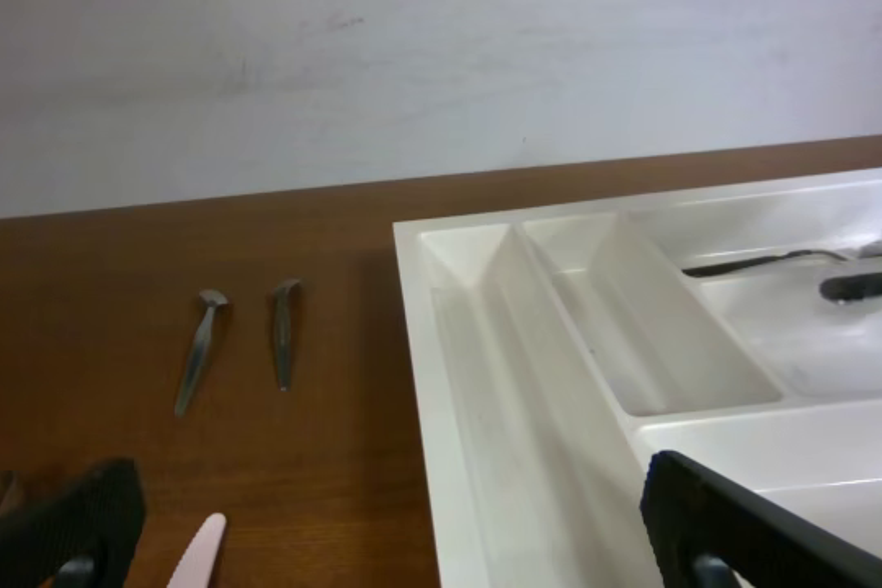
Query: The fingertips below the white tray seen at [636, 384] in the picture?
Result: yes
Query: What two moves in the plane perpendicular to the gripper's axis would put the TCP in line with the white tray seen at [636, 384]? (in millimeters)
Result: 149 millimeters to the right / 123 millimeters down
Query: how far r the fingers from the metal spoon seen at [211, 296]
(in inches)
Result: 14.8 inches
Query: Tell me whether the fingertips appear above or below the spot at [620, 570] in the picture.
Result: above
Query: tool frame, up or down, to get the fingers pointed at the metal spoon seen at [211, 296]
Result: down
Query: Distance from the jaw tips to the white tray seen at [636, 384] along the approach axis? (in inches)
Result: 7.9 inches
